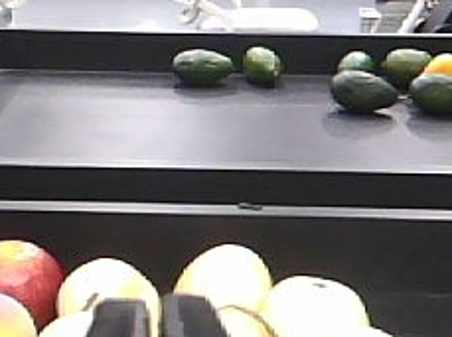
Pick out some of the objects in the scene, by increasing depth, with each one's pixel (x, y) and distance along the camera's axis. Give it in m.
- green avocado: [356, 91]; 1.371 m
- green avocado: [194, 67]; 1.509 m

